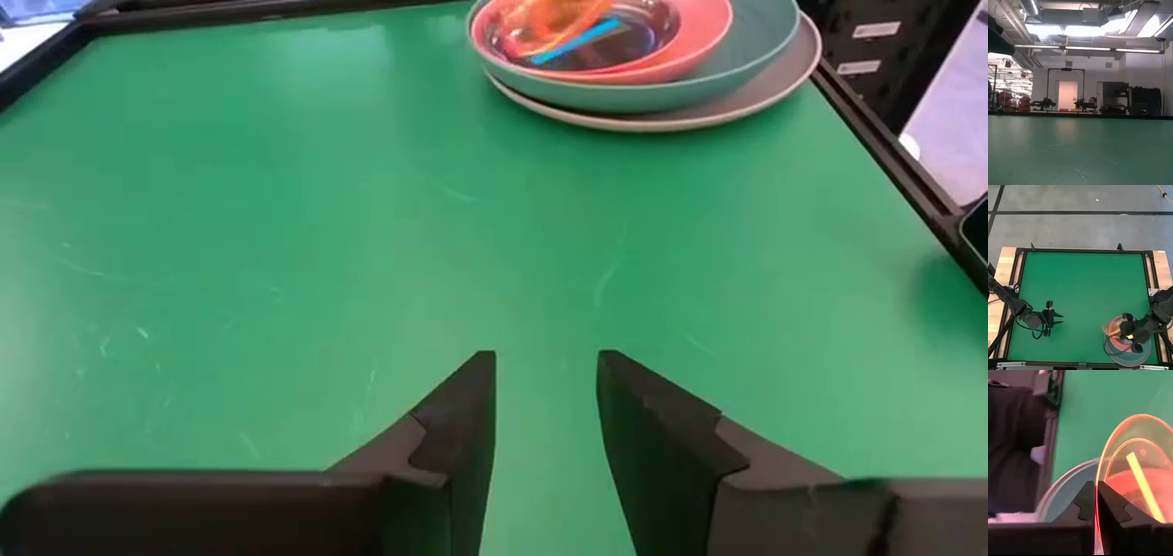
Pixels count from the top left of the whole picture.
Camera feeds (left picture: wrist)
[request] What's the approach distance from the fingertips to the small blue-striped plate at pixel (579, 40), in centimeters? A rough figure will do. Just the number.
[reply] 34
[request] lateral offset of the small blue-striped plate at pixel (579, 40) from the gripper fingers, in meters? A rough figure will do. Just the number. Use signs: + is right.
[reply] 0.05
